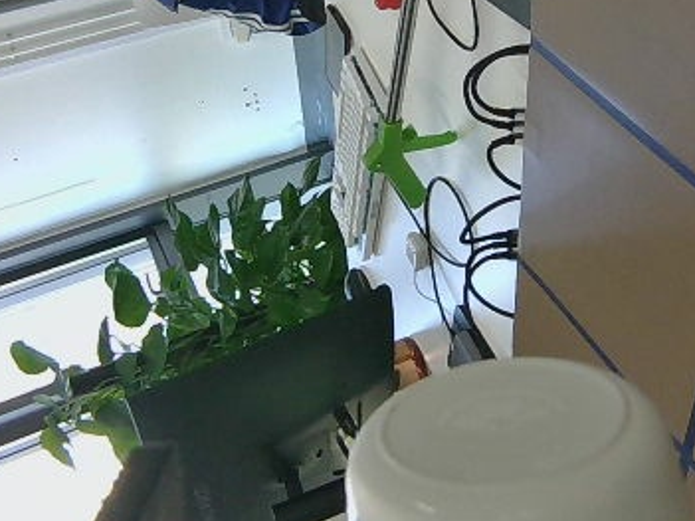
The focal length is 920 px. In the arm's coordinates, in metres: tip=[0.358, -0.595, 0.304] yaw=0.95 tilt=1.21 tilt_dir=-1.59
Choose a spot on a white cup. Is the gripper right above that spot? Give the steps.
White cup: at (513, 480)
Spot straight below the gripper: (455, 460)
Error right in the image ≈ 0.010 m
Error up in the image ≈ 0.006 m (as if seen from straight overhead; perspective puts the point's pixel below the landing spot)
Image right, in the arm's axes = (cos(yaw), sin(yaw)) = (cos(0.95), sin(0.95)) = (0.582, 0.813)
Image up, in the arm's axes = (-sin(yaw), cos(yaw)) = (-0.813, 0.582)
Move = error right × image right + error up × image up = 0.010 × (0.582, 0.813) + 0.006 × (-0.813, 0.582) = (0.001, 0.012) m
Goal = tip + move = (0.358, -0.595) + (0.001, 0.012) = (0.359, -0.583) m
Distance to move = √(0.001² + 0.012²) = 0.012 m
Lined up (within 0.02 m)? 0.012 < 0.02, so yes
